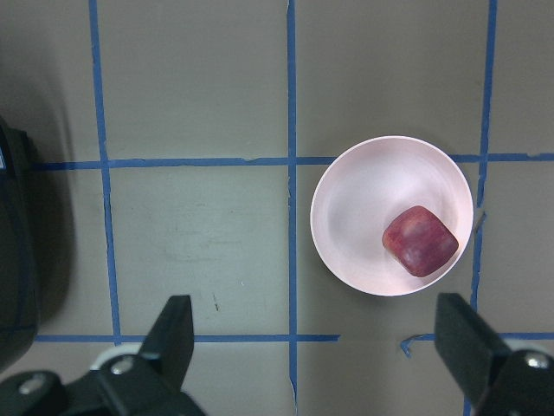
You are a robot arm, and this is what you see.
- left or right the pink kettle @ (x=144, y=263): Pink kettle not found
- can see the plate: Y
